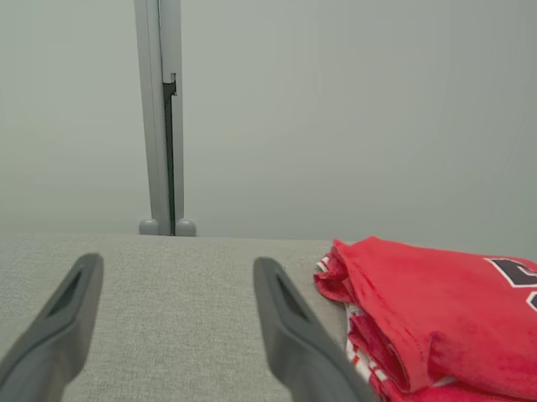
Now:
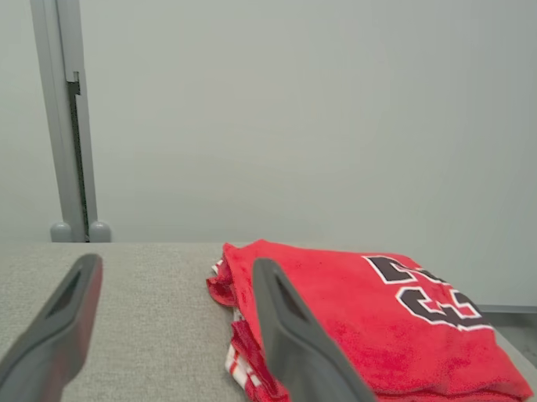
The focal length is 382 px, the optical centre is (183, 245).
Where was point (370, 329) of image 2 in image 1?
[503, 332]
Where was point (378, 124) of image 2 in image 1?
[488, 121]
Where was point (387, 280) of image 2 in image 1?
[515, 283]
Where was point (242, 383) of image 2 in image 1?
[365, 377]
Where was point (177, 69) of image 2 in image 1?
[272, 67]
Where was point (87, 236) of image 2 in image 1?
[173, 231]
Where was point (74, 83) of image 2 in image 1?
[170, 84]
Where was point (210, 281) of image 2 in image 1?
[319, 277]
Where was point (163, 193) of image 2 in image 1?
[250, 192]
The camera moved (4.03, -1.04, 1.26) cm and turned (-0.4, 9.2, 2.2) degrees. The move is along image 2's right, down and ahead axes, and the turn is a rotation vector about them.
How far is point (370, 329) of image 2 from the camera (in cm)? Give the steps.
Match in image 1: (503, 332)
Lens distortion: too large to triangulate
Depth ≈ 26.3 cm
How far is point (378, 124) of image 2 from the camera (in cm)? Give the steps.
Match in image 1: (488, 121)
Lens distortion: too large to triangulate
Depth ≈ 62.2 cm
